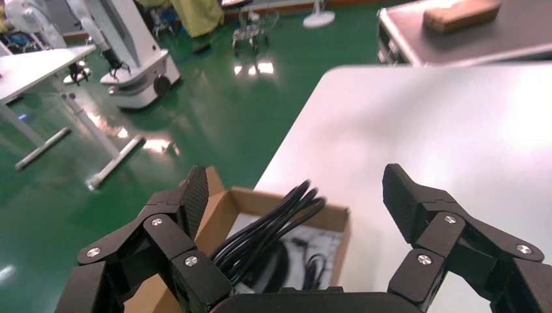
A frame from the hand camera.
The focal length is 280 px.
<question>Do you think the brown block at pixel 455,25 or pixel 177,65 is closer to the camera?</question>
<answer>The brown block at pixel 455,25 is closer.</answer>
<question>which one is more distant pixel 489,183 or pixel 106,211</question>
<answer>Pixel 106,211 is deeper.</answer>
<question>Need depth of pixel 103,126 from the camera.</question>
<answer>It's 7.1 feet away.</answer>
